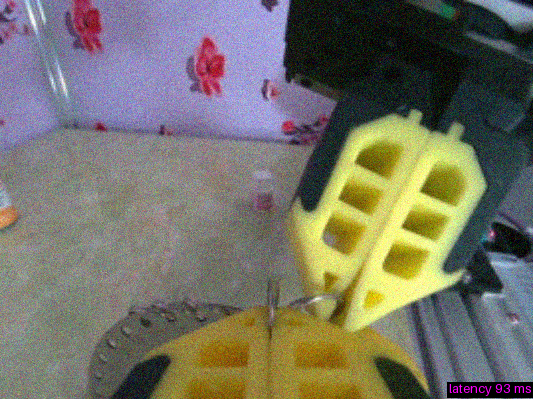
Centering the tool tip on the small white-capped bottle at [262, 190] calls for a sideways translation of thirteen millimetres to the left.
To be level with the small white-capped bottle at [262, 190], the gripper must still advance three hundred twenty millimetres.
